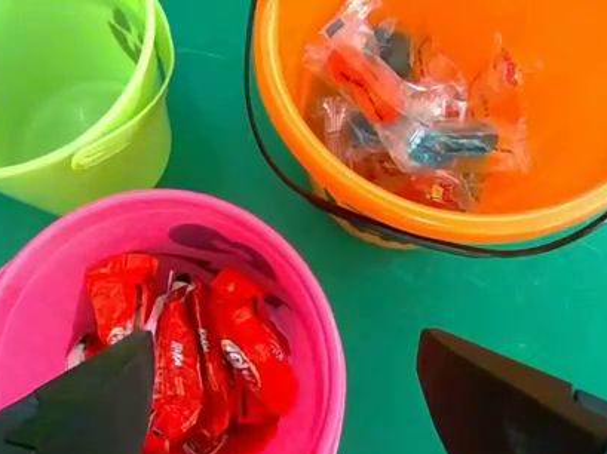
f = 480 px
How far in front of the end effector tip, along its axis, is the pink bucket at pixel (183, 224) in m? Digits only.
0.118
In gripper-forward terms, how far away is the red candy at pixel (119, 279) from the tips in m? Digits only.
0.128
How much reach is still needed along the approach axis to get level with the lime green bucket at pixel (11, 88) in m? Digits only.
0.240
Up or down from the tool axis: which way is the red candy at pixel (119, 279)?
down
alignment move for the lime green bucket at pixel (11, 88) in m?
left 0.168, then up 0.056
